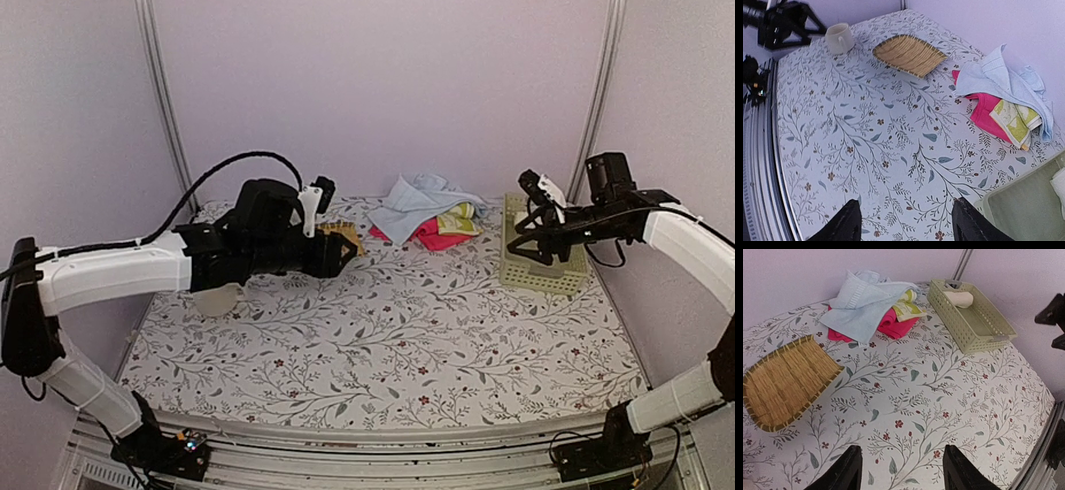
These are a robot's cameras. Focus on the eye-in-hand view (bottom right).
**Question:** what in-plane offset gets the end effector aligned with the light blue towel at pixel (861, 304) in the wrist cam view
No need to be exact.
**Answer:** 103 millimeters left and 57 millimeters up in the end effector's frame.

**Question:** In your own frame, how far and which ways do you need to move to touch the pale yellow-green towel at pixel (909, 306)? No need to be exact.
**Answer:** About 17 millimeters right, 41 millimeters up and 431 millimeters forward.

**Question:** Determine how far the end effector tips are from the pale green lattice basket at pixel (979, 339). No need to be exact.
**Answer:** roughly 393 millimeters

